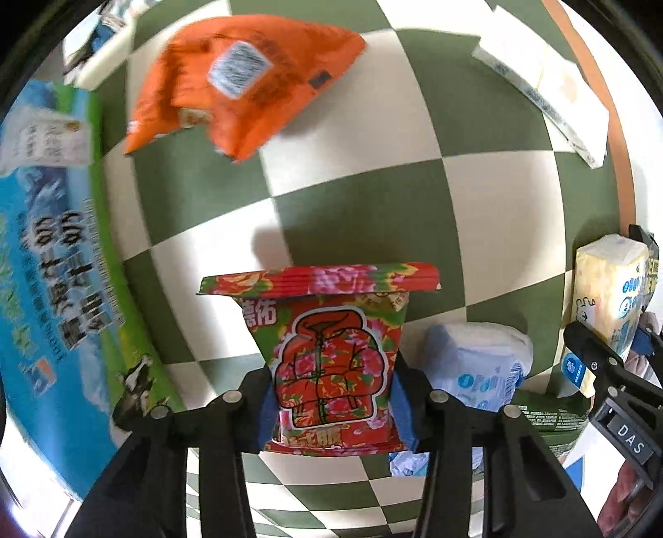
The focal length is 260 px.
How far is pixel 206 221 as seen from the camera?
11.0 centimetres

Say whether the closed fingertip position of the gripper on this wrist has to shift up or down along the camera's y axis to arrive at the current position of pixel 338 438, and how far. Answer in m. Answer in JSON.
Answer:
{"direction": "down", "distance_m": 0.032}

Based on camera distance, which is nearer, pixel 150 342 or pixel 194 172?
pixel 194 172

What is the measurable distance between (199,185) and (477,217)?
13.3 cm

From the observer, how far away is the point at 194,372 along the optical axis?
0.138 metres

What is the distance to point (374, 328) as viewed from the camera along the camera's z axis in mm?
86

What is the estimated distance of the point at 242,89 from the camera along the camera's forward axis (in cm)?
6.3

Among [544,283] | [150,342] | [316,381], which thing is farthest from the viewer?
[150,342]

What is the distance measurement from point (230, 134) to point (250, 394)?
0.292 feet

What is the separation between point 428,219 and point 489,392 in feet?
0.294

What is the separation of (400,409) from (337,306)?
4.3cm

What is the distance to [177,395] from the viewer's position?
142 millimetres

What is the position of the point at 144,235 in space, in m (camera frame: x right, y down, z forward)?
(-0.106, -0.025, 0.113)

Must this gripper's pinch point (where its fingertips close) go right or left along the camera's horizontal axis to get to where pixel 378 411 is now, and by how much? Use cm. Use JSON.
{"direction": "right", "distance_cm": 1.8}

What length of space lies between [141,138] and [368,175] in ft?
0.340

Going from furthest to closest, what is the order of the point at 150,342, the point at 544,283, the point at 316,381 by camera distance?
the point at 150,342
the point at 544,283
the point at 316,381

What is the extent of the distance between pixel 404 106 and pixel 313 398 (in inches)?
5.00

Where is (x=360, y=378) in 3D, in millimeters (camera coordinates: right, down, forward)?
(10, 36, 89)

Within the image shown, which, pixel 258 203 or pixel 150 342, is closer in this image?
pixel 258 203

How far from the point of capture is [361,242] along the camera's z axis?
0.109m

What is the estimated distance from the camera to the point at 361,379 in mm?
89

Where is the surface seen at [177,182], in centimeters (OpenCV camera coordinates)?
(-7.8, -4.9, 10.4)

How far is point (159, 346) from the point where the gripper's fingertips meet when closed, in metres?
0.113

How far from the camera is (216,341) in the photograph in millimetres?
130

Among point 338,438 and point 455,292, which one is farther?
point 455,292

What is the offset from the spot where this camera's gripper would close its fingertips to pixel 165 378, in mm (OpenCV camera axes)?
(-113, 31, 4)

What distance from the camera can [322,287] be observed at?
73 mm
